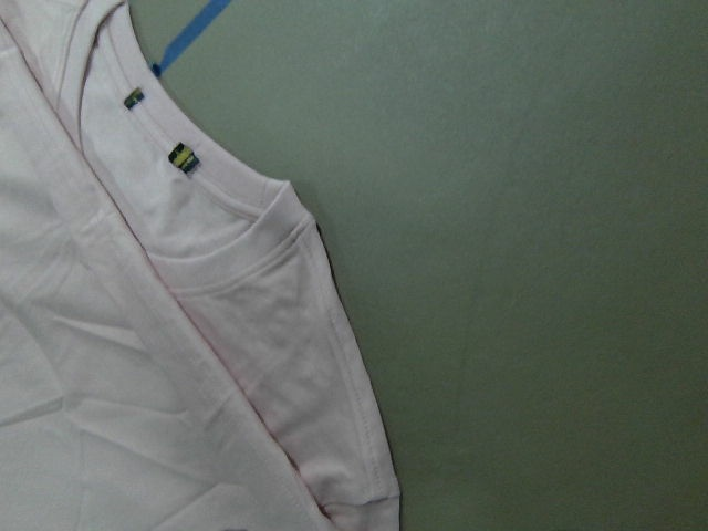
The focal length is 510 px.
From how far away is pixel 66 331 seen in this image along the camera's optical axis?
294mm

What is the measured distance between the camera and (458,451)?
8.77 inches

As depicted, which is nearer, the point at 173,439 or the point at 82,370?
the point at 173,439

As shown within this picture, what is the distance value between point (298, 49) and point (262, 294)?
124 millimetres

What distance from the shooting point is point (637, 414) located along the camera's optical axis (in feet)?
0.664

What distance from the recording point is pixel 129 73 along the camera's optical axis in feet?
0.944

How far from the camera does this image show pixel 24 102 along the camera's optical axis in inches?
12.30

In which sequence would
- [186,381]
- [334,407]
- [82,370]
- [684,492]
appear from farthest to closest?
[82,370], [186,381], [334,407], [684,492]

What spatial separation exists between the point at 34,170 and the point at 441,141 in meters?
0.244

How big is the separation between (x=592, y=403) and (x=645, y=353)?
0.029 metres

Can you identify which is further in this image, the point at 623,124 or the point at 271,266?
the point at 271,266

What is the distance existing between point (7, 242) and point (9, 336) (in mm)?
57

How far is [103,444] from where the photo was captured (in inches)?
11.10

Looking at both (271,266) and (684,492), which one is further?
(271,266)

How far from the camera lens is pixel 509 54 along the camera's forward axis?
0.224 metres

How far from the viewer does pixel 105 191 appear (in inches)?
11.39

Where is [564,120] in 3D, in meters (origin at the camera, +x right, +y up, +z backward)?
(0.088, 0.061, -0.216)

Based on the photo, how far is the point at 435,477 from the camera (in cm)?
22.5

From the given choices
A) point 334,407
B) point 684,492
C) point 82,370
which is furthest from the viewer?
point 82,370

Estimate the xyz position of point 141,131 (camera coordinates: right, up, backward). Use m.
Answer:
(-0.119, 0.074, -0.284)

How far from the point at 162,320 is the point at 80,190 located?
9.4cm

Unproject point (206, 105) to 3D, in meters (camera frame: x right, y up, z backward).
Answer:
(-0.079, 0.084, -0.271)

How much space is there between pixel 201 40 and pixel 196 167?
69 mm
